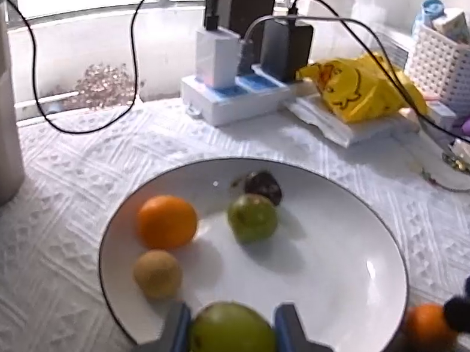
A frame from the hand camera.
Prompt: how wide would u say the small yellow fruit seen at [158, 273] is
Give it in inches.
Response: It measures about 1.0 in.

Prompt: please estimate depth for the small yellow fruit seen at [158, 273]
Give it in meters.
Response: 0.189 m.

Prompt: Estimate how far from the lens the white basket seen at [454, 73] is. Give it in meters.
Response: 0.356 m or so.

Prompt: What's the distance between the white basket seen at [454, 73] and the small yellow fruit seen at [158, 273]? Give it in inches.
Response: Just about 16.1 in.

